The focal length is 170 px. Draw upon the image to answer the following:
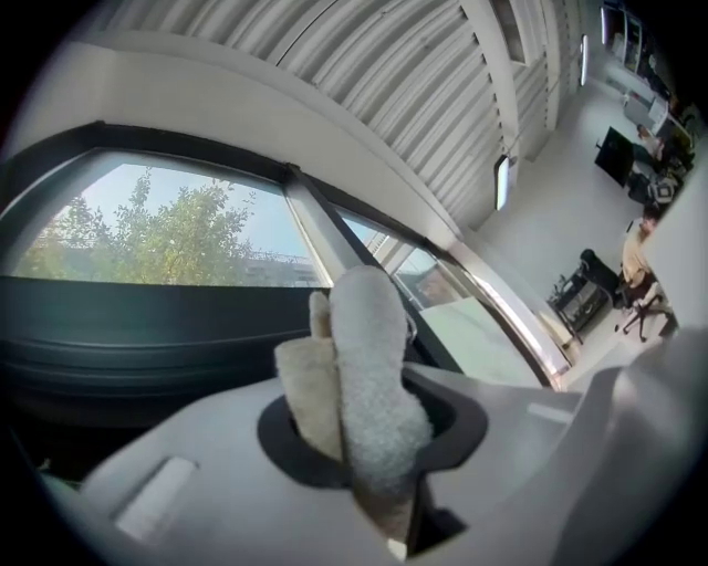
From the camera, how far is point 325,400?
0.060 m

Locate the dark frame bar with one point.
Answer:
[133,321]

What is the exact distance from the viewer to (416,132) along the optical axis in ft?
3.402

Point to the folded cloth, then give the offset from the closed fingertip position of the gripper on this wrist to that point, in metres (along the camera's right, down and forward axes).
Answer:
[370,376], offset (-0.004, -0.012, -0.045)

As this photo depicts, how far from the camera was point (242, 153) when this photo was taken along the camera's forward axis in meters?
0.506

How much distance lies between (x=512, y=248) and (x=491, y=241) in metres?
0.395

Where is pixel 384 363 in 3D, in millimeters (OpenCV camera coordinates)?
(11, 36, 68)

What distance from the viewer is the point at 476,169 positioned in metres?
1.671

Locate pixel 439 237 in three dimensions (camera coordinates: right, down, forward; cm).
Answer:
(108.2, -58.4, 209.2)

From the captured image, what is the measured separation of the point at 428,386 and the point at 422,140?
66.41 inches

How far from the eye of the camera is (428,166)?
1355 millimetres

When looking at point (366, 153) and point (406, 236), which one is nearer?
point (366, 153)

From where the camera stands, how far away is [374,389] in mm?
63

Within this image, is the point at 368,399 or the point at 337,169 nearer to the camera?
the point at 368,399

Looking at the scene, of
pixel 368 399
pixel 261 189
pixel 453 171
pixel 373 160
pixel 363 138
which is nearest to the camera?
pixel 368 399

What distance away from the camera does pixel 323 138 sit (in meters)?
0.675

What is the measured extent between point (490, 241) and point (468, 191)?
1166 millimetres

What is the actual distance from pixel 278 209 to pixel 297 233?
152 millimetres

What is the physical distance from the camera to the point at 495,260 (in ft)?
7.705
